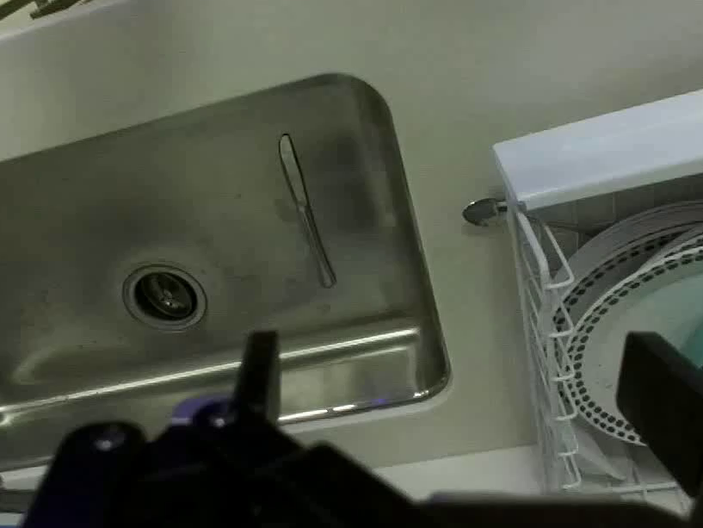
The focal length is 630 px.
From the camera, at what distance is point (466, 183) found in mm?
613

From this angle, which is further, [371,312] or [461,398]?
[371,312]

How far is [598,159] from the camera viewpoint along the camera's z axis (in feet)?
1.673

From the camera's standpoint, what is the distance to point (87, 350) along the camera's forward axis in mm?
1010

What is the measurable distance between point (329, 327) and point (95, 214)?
1.221 feet

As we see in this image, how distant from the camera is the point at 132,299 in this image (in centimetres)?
94.6

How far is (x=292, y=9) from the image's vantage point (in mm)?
505

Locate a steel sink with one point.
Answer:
(359, 101)

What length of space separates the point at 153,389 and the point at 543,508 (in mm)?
996

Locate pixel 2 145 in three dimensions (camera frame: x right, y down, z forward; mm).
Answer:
(-313, -106, 560)

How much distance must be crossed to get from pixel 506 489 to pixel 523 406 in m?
0.112

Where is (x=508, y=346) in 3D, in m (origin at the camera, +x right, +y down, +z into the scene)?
(0.183, 0.097, 0.746)

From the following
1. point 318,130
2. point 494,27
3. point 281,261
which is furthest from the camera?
point 281,261

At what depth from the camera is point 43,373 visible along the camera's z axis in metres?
1.042

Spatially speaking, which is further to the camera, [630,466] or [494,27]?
[630,466]

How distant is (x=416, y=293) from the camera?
2.866 feet

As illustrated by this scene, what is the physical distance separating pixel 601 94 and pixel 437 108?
143 millimetres

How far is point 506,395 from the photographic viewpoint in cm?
79.5
